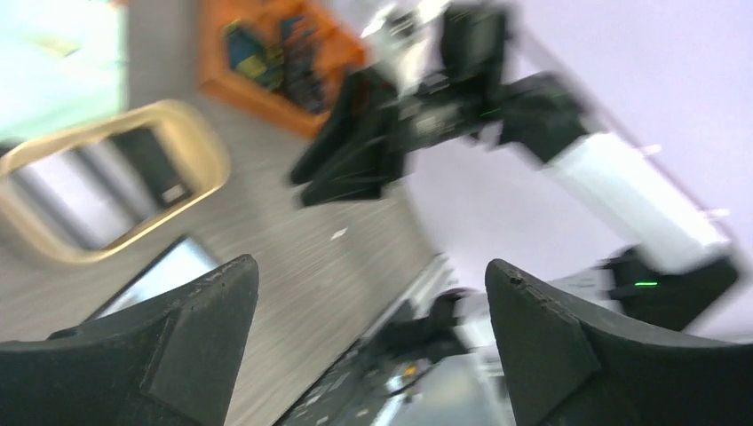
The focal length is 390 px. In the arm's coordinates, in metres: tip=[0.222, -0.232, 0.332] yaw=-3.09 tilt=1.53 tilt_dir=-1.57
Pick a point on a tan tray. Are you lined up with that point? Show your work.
Tan tray: at (192, 145)
Where the gripper would land if lowered straight down: (68, 377)
Offset right in the picture ≈ 0.008 m
Offset up in the picture ≈ 0.238 m
Picture right, in the arm's axes = (cos(yaw), sin(yaw)) = (cos(-3.09), sin(-3.09)) = (-0.999, -0.052)
Picture up, in the arm's axes = (-sin(yaw), cos(yaw)) = (0.052, -0.999)
Move = offset right × picture right + offset up × picture up = 0.008 × (-0.999, -0.052) + 0.238 × (0.052, -0.999) = (0.004, -0.238) m
New position = tip + move = (0.222, -0.232) + (0.004, -0.238) = (0.226, -0.470) m
Distance to move = √(0.004² + (-0.238)²) = 0.238 m
Lined up (within 0.02 m)? 0.238 ≥ 0.02, so no
